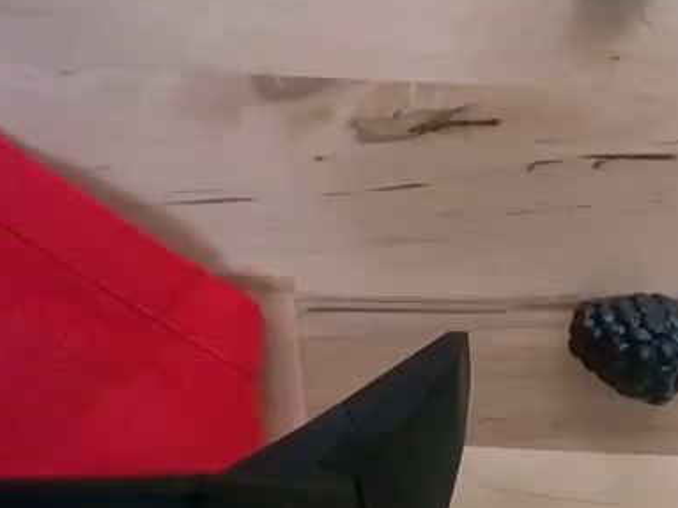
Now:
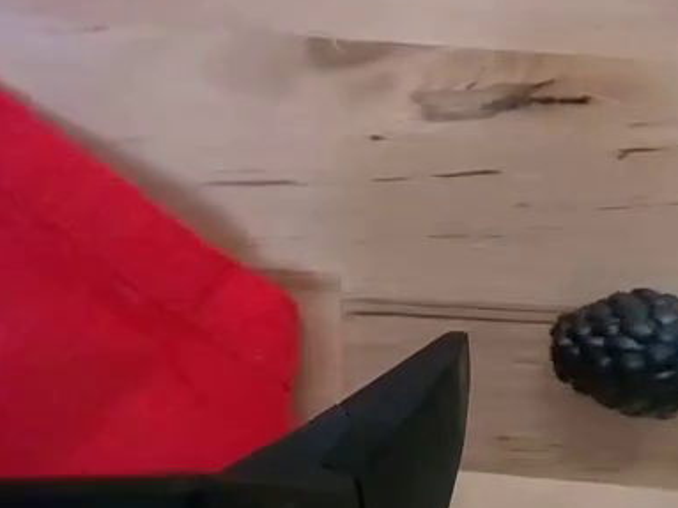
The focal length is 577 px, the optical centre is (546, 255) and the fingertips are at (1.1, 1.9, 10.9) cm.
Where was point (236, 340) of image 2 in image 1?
[205, 339]
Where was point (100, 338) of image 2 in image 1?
[83, 343]
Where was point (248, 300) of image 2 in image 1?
[215, 302]
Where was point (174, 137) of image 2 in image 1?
[140, 163]
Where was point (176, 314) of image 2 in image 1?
[150, 318]
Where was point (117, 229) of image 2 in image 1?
[93, 245]
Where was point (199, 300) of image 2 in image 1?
[170, 304]
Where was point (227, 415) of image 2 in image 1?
[200, 404]
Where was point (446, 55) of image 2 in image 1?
[375, 88]
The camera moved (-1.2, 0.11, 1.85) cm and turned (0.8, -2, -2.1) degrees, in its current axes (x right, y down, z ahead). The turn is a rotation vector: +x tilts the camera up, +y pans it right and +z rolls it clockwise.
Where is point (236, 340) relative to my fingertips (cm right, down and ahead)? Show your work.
Match in image 1: (205, 339)
Lens distortion: small
Without the rotation = (205, 339) rotated by (-0.8, 2, 2.1) degrees = (228, 334)
Parallax in x = 228 − 236 = -8 px, too small to triangulate
Estimated depth ≈ 10.6 cm
Right of the camera = (x − centre x) × depth ÷ focal length = (236 − 546) × 10.6 ÷ 577 = -5.7 cm
Down from the camera = (y − centre y) × depth ÷ focal length = (340 − 255) × 10.6 ÷ 577 = 1.6 cm
From the fingertips = (right, down, depth) − fingertips = (-5.7, 1.6, 10.6) − (1.1, 1.9, 10.9) = (-6.8, -0.3, -0.3) cm
Would the fingertips close on that exact spot? no
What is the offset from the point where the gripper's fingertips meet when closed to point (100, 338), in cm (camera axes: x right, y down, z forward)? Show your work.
Match in image 1: (83, 343)
Lens distortion: small
Without the rotation = (83, 343) rotated by (-0.8, 2, 2.1) degrees = (111, 333)
Parallax in x = 111 − 100 = 11 px
Pixels from centre = 111 − 546 = -435 px
Depth = (focal length × move right − pixels from centre × move ahead) ÷ parallax = (577 × (-1.2) − (-435) × 1.85) ÷ 11 = (-692.4 − (-804.75)) ÷ 11 = 112.35 ÷ 11 = 10.2 cm
Right of the camera = (x − centre x) × depth ÷ focal length = (100 − 546) × 10.2 ÷ 577 = -7.9 cm
Down from the camera = (y − centre y) × depth ÷ focal length = (338 − 255) × 10.2 ÷ 577 = 1.5 cm
From the fingertips = (right, down, depth) − fingertips = (-7.9, 1.5, 10.2) − (1.1, 1.9, 10.9) = (-9.0, -0.4, -0.7) cm
Would the fingertips close on that exact spot? no
